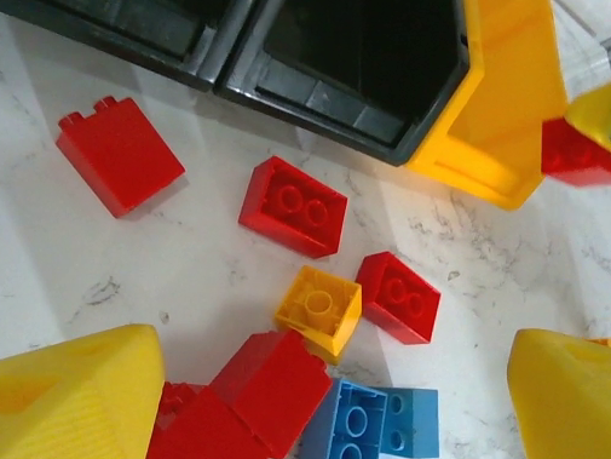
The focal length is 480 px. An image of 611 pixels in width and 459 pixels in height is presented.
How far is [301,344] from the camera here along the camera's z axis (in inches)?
7.99

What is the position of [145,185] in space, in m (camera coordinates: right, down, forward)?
(-0.064, -0.018, 0.193)

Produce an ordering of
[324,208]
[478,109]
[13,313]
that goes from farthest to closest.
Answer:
[478,109] > [324,208] > [13,313]

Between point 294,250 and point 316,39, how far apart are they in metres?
0.136

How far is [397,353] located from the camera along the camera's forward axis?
27.7 centimetres

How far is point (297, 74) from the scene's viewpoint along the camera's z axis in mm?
215

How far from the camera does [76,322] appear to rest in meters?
0.183

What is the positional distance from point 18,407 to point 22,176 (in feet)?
0.429

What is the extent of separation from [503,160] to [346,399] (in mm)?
206

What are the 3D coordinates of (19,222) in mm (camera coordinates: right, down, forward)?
(-104, -3, 178)

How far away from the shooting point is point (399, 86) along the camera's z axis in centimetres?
27.2

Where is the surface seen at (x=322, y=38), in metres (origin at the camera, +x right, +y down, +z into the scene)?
(0.011, -0.120, 0.290)

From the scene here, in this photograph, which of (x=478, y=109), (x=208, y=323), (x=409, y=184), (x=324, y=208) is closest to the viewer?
(x=208, y=323)

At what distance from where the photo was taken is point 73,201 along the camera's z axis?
190 mm

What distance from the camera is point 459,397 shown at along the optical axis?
11.84 inches

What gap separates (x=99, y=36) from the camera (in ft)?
0.591

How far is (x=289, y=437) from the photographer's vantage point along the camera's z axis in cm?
18.9

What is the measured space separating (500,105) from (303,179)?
197 mm

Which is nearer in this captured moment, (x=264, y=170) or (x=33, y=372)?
(x=33, y=372)

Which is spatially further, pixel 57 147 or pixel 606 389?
pixel 57 147

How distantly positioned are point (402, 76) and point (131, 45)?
0.507 ft

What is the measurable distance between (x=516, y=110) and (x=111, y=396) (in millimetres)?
340

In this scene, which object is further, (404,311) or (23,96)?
(404,311)
